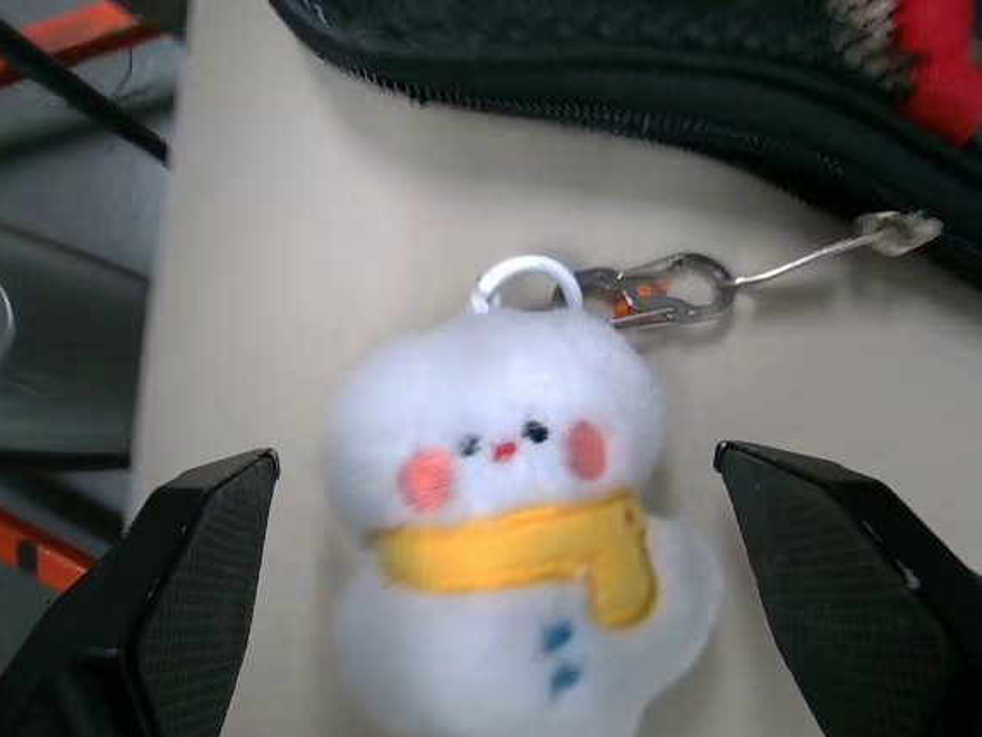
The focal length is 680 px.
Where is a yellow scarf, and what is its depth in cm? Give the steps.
Pixel: (513, 516)
Edges: (418, 592), (646, 554)
Size in the image = sqrt((646 - 418)^2 + (592 - 554)^2) = 231 px
True size: about 3.7 cm
Depth = focal length * true size / size in the image = 680 * 3.7 / 231 = 10.9 cm
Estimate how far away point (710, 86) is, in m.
0.116
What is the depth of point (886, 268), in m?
0.125
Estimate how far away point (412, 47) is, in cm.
12.4
